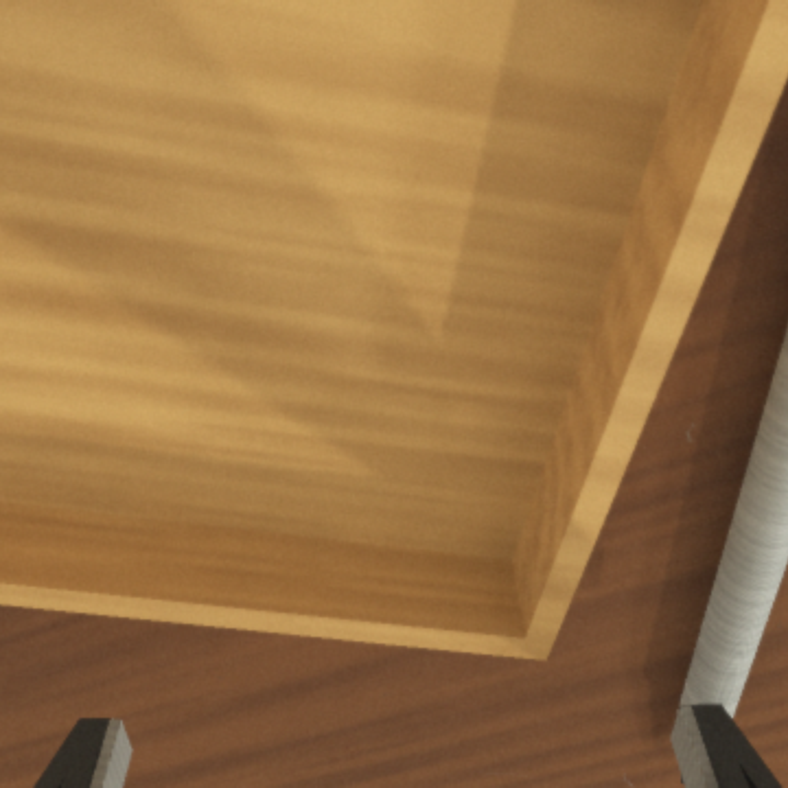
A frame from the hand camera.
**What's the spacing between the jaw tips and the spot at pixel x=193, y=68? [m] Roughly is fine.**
0.09

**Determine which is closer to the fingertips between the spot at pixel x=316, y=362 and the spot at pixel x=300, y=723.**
spot at pixel x=300, y=723

